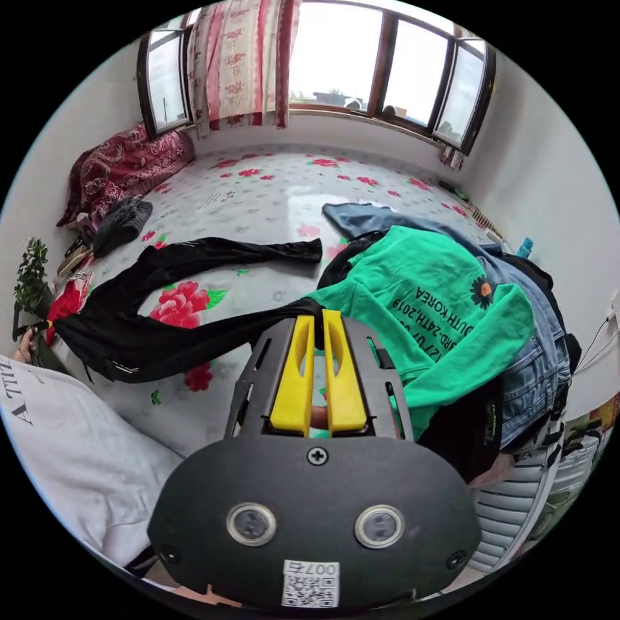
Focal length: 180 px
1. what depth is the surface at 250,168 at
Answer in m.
About 1.03m from the camera.
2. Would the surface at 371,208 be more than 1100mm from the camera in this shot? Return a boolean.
false
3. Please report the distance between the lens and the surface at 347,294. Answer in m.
It's roughly 0.43m from the lens.
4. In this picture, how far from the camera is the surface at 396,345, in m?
0.35m or so.
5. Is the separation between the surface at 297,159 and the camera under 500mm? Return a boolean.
false
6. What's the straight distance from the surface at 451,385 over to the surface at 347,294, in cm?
I'd say 30cm.
